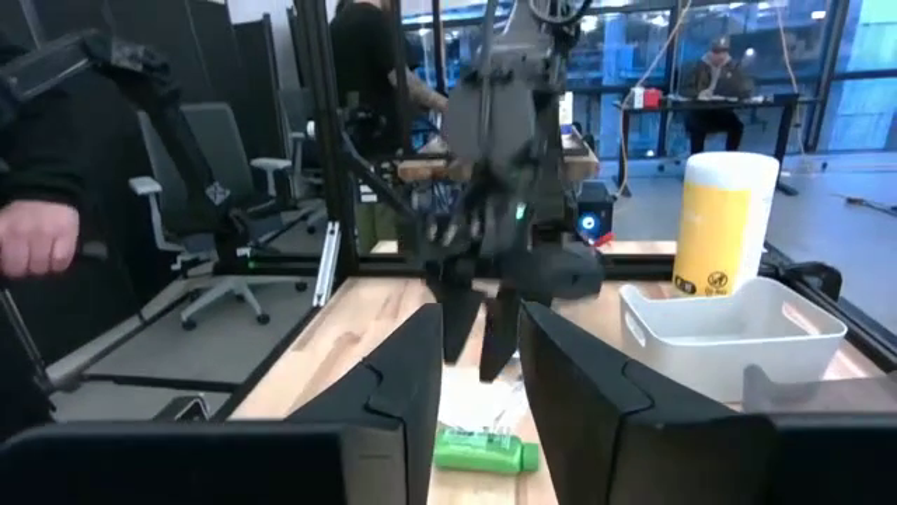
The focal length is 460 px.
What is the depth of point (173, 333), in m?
2.293
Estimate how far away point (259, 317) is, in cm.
234.0
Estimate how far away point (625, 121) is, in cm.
399.3
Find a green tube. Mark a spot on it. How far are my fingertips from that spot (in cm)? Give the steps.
Where the fingertips would meet: at (489, 328), depth ≈ 10.9 cm
Green tube: at (474, 450), depth ≈ 41.0 cm
Forward = object depth − fingertip depth = 41.0 − 10.9 = 30.1 cm
Right of the fingertips ≈ 1.6 cm
Down from the fingertips ≈ 16.2 cm
Distance = √(forward² + right² + down²) = √(30.1² + 1.6² + 16.2²) = 34.2 cm
